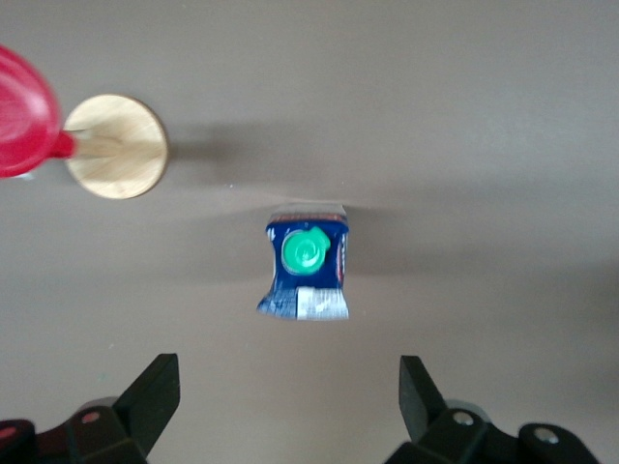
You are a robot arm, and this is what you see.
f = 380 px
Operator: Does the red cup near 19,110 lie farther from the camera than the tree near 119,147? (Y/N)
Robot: N
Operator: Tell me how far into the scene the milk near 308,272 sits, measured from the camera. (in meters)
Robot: It's about 0.281 meters away.
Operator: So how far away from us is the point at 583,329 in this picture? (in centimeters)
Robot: Its depth is about 50.0 centimeters.
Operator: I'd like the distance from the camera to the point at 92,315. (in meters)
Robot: 0.501 meters or so.
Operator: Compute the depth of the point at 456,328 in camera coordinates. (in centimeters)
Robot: I'd estimate 50.1 centimeters.
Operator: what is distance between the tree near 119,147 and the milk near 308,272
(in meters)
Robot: They're about 0.316 meters apart.
